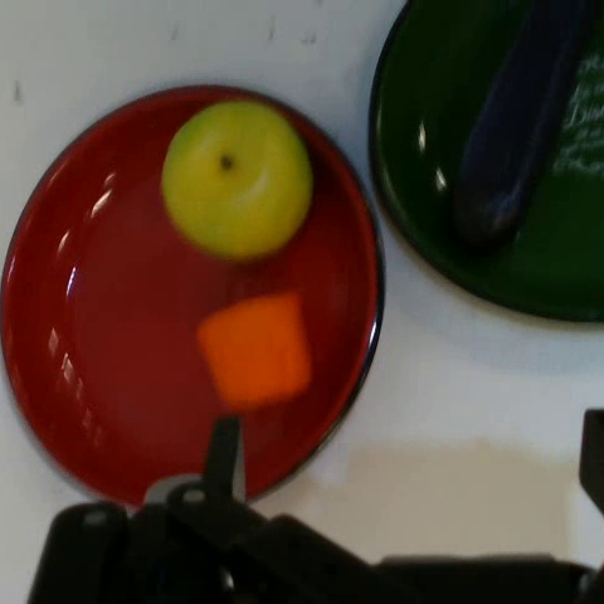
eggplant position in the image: (x=520, y=125)
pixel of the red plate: (x=79, y=341)
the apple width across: 8.5 centimetres.
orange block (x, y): (x=256, y=351)
